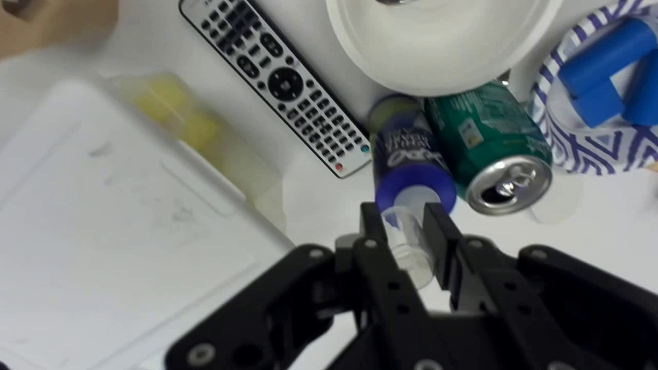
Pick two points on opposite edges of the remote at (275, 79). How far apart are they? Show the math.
Real size ≈ 4.8 cm
Edge pixels: (259, 95), (300, 56)
Size in the image = √((300 − 259)² + (95 − 56)²) = 57 px
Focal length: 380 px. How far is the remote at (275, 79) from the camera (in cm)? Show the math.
Distance from the camera = focal length × real size ÷ size in the image = 380 × 4.8 ÷ 57 = 32.0 cm
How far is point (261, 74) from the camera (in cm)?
31.0
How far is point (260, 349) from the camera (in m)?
0.084
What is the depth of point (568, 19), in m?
0.293
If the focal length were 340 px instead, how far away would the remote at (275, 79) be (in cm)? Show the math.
Distance from the camera = focal length × real size ÷ size in the image = 340 × 4.8 ÷ 57 = 28.6 cm
